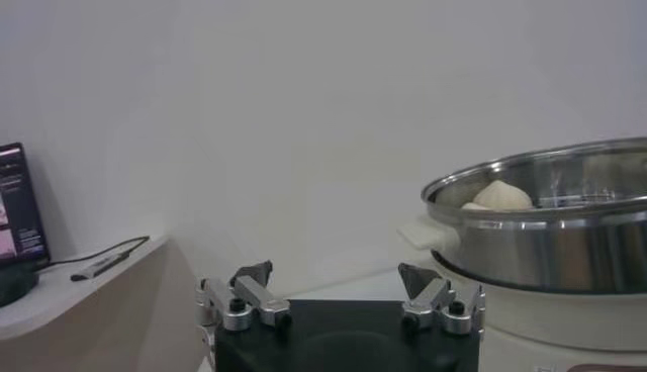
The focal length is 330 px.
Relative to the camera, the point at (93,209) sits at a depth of 28 inches.
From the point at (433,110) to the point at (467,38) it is 6 inches.
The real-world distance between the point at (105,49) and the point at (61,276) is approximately 18 inches.
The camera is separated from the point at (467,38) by 27 inches.
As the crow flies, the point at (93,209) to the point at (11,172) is 7 inches.
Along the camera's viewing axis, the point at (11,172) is 27 inches out.
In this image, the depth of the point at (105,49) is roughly 27 inches.
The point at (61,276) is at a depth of 22 inches.
